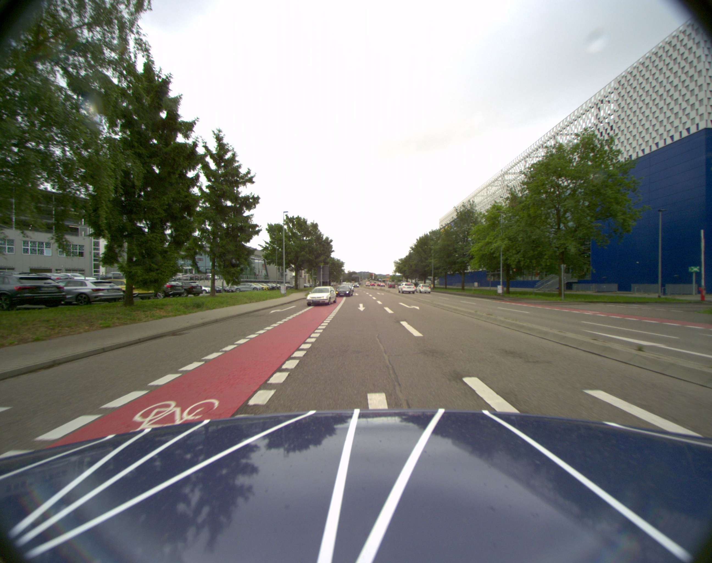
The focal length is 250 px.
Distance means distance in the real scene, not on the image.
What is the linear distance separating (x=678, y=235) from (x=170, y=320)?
47.1 metres

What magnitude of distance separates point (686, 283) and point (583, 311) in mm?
23849

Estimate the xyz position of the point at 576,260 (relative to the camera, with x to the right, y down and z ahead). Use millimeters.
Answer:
(23736, -2578, 27026)

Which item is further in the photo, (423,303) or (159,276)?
(423,303)

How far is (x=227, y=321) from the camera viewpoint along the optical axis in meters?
12.1

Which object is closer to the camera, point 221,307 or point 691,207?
point 221,307

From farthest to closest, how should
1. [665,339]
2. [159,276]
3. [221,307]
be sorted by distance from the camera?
[221,307] > [159,276] > [665,339]

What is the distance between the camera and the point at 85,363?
5.82 m

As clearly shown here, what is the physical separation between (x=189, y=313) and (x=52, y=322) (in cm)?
521

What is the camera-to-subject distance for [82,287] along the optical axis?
13.5 metres

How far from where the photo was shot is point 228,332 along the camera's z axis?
9419 mm

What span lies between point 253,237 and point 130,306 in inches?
392

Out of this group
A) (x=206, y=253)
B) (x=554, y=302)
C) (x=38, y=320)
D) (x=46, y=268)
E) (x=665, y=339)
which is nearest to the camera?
(x=665, y=339)

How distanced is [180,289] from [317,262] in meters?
31.0

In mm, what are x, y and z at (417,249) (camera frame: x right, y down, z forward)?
(16537, -9614, 69392)

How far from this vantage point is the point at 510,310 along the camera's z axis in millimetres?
15094

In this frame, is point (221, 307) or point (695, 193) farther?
point (695, 193)

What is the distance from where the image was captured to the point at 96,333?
8351 millimetres

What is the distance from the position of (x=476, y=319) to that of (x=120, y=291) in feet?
62.7

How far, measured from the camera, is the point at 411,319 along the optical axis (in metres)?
11.2

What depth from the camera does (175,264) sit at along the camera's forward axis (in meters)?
13.0

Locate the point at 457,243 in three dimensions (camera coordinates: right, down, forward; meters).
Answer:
(19.58, -7.89, 48.74)

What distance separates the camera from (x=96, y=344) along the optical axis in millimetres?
7031
